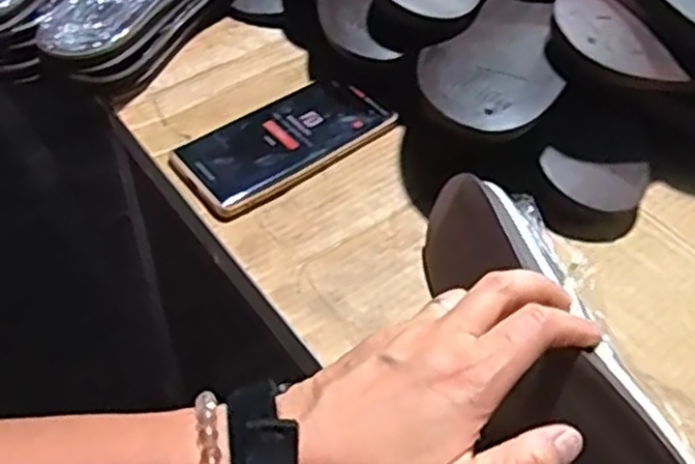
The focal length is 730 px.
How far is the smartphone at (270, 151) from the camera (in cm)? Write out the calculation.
Opposite edges: (192, 190), (374, 102)
Actual size parallel to the image plane ≈ 15.2 cm
Apparent size = √((374 - 192)² + (190 - 102)²) = 202 px
Depth = focal length × actual size / apparent size = 730 × 15.2 / 202 = 54.9 cm
